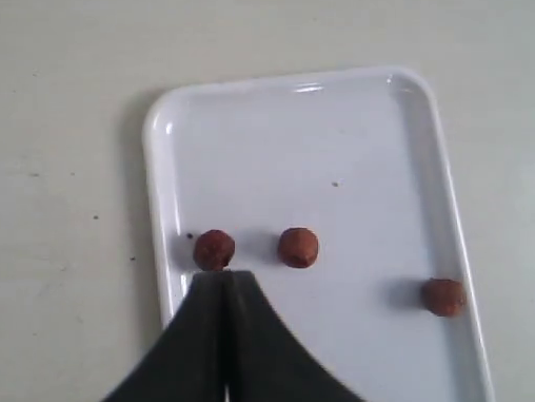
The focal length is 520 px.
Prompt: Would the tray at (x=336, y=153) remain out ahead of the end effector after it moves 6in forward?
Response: Yes.

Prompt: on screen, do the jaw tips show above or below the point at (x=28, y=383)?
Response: Above.

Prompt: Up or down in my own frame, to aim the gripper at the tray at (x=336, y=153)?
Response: Down.

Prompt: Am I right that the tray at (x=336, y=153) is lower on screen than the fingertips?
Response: No.

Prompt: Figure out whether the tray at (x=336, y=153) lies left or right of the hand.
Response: Right.

